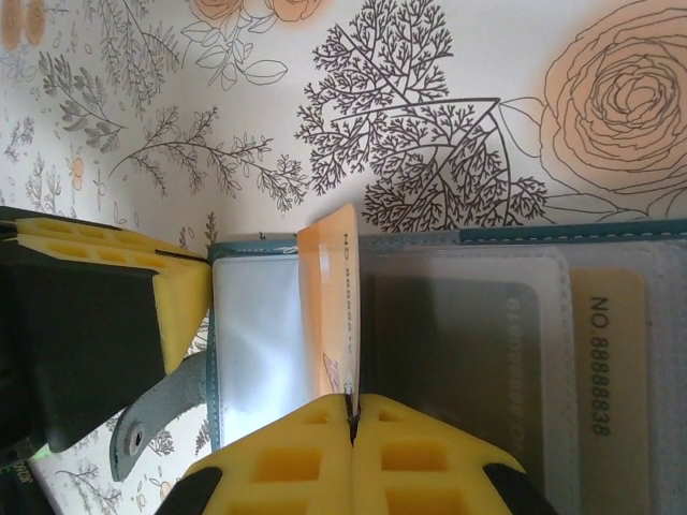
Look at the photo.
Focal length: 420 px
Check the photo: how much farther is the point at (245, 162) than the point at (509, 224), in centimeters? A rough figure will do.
approx. 5cm

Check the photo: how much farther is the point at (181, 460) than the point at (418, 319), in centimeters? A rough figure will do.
approx. 8cm

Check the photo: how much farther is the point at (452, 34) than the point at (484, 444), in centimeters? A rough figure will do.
approx. 4cm

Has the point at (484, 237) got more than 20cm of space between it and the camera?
no

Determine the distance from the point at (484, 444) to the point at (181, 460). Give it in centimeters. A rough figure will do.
approx. 16cm

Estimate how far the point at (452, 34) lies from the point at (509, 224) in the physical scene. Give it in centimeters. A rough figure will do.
approx. 5cm

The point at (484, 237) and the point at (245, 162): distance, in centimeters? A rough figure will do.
approx. 9cm

